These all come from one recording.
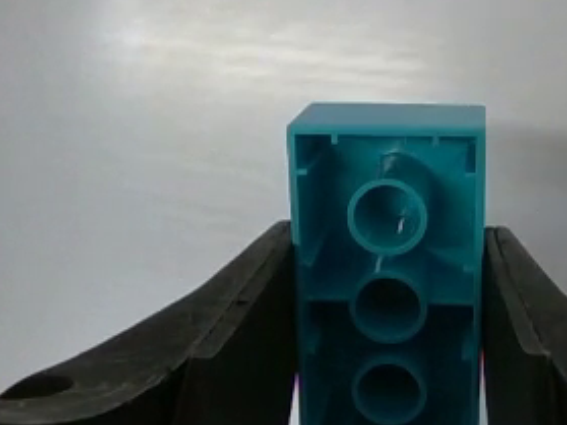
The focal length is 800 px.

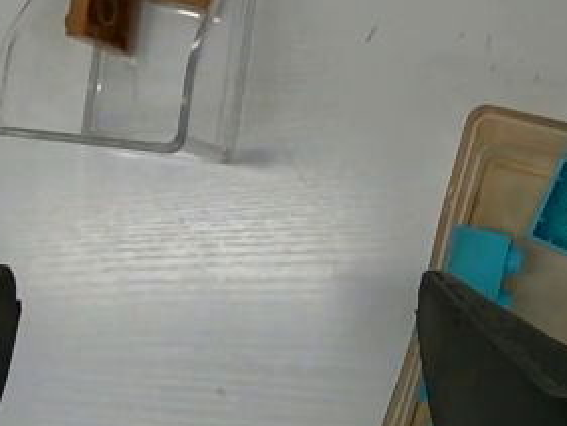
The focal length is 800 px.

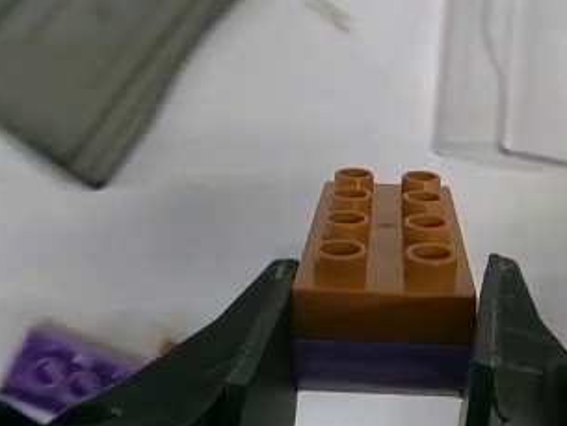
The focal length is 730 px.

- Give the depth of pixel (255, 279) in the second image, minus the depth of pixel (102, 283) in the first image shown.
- 5.4cm
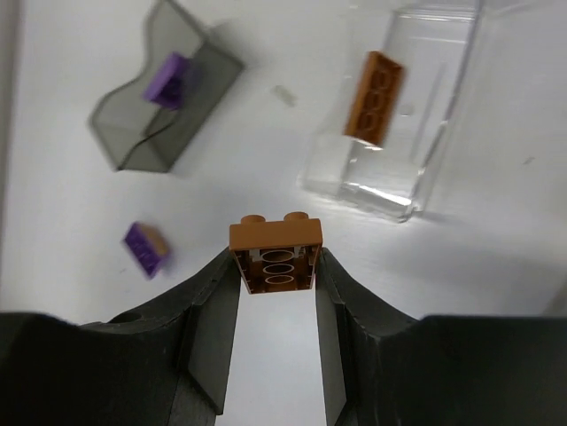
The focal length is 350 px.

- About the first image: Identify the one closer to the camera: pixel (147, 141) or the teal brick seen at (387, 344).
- the teal brick seen at (387, 344)
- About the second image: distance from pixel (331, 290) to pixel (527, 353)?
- 22.3cm
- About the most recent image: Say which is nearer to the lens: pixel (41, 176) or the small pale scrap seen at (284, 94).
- the small pale scrap seen at (284, 94)
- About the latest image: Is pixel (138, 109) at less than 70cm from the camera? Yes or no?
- yes
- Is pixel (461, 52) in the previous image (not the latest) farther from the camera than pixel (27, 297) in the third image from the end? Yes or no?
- yes
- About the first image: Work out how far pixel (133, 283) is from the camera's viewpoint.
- 27.6cm
